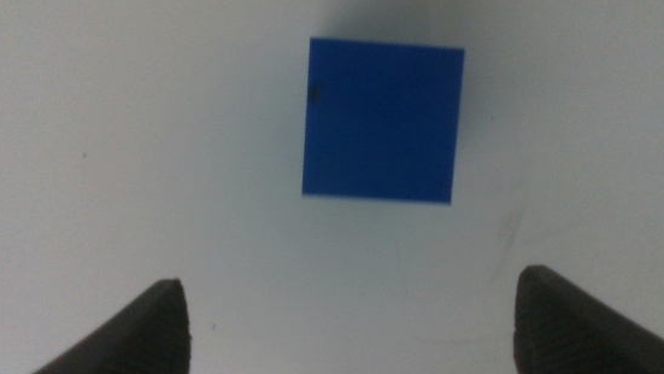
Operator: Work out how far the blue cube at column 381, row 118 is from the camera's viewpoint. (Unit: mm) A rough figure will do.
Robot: about 169 mm
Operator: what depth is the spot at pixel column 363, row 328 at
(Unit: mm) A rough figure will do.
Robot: about 235 mm
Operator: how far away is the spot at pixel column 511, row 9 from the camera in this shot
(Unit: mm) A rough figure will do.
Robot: about 215 mm
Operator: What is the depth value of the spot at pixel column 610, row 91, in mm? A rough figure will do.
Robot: about 219 mm
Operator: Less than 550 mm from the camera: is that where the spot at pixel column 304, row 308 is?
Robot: yes
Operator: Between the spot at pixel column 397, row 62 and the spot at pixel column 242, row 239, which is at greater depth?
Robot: the spot at pixel column 242, row 239
